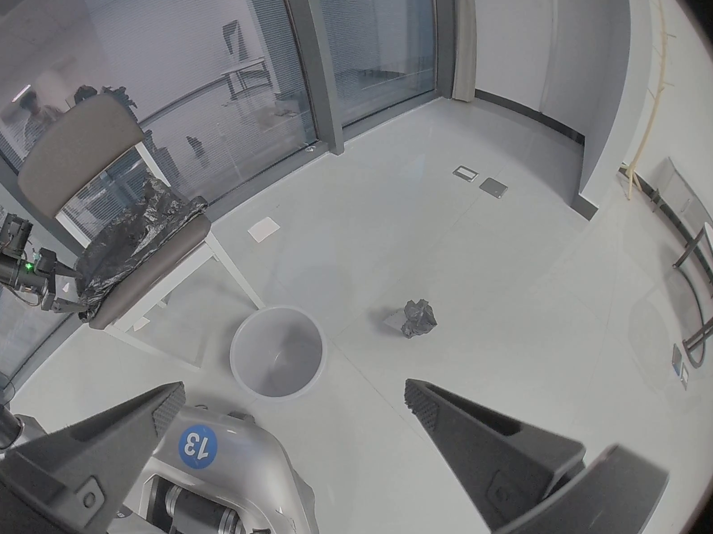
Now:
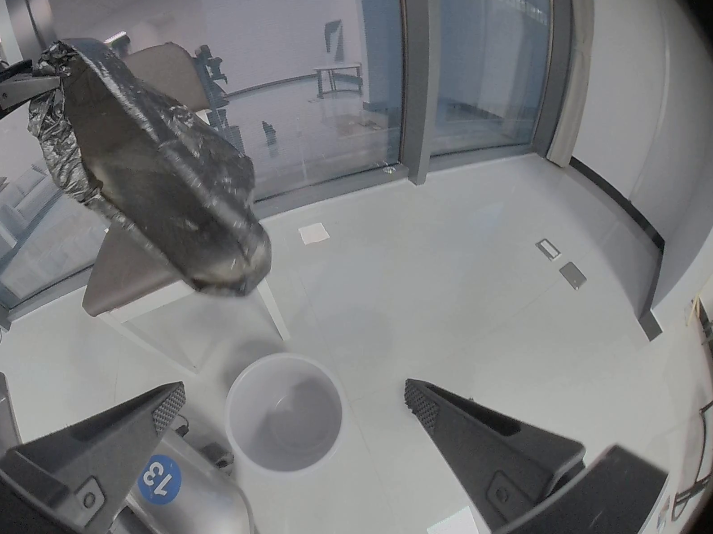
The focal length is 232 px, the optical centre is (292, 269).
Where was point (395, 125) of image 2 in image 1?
[306, 107]
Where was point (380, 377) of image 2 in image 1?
[350, 313]
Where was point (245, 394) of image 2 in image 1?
[244, 354]
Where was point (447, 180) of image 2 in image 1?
[365, 142]
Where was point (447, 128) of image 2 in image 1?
[357, 97]
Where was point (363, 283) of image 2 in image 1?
[313, 246]
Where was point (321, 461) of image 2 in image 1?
[318, 375]
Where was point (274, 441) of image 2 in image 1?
[282, 393]
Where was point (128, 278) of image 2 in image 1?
[124, 286]
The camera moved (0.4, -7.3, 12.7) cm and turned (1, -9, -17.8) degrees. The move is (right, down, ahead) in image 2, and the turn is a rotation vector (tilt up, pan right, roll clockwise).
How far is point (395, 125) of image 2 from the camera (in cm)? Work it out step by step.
Match in image 1: (306, 107)
Lens distortion: too large to triangulate
Depth ≈ 104.8 cm
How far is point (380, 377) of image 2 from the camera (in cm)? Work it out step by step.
Match in image 1: (350, 313)
Lens distortion: too large to triangulate
Depth ≈ 59.7 cm
